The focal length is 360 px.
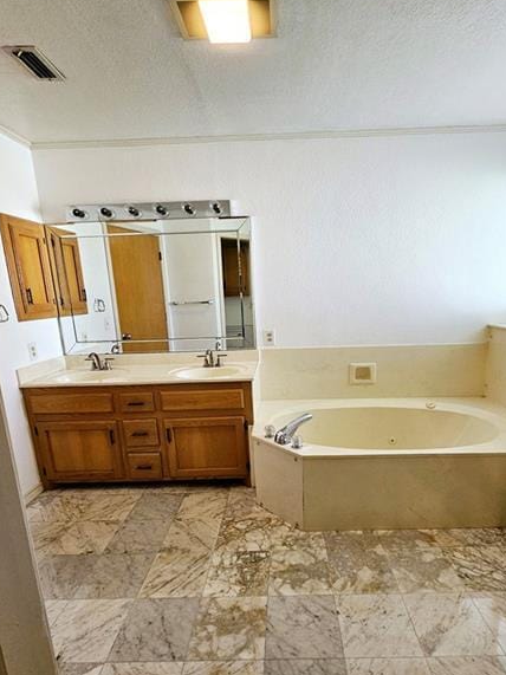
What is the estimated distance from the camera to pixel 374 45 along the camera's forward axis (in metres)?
1.71

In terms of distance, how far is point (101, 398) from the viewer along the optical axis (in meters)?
2.45

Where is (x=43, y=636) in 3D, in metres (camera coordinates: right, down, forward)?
(-0.64, 0.93, 1.08)

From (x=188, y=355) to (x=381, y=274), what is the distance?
1.61 meters

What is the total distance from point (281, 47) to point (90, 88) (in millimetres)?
1020

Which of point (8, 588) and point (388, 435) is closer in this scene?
point (8, 588)

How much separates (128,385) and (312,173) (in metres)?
1.96

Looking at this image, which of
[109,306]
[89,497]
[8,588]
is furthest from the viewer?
[109,306]

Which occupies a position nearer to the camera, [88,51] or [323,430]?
[88,51]

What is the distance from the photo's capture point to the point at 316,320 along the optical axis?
2.84 m

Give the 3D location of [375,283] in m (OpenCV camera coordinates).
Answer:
(0.95, -0.39, 2.76)

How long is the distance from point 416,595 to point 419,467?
25.5 inches

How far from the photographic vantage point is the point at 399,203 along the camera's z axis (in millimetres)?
2678

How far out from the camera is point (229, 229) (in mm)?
2826

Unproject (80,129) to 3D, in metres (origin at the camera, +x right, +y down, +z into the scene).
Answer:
(-1.08, -1.30, 2.62)

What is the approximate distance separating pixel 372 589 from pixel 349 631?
0.26 meters

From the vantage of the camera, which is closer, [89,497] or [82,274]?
[89,497]

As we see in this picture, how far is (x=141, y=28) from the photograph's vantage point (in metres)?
1.67

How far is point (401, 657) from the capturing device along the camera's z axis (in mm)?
1142

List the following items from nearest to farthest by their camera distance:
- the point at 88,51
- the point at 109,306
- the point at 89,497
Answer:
the point at 88,51
the point at 89,497
the point at 109,306

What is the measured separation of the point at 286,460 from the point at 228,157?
2.14 metres

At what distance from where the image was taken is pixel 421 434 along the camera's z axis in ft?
8.36

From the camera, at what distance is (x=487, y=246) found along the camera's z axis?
2630mm
